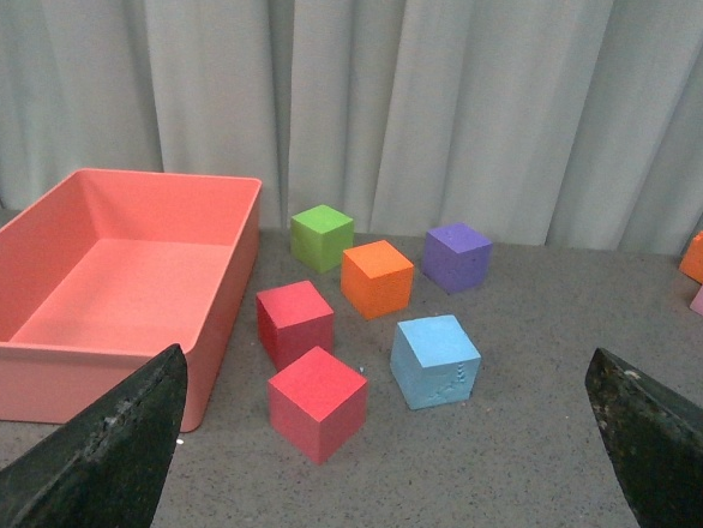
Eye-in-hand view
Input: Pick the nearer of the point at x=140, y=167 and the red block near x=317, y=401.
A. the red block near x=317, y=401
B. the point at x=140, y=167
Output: A
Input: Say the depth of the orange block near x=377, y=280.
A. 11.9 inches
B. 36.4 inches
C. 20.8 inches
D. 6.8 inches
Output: C
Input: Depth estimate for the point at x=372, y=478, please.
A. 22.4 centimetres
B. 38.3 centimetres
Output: B
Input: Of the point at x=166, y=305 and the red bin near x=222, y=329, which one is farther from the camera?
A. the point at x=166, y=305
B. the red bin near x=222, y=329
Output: A
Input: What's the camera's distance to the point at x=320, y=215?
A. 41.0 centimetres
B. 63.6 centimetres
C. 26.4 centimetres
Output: B
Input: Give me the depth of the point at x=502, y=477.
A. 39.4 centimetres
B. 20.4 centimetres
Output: A
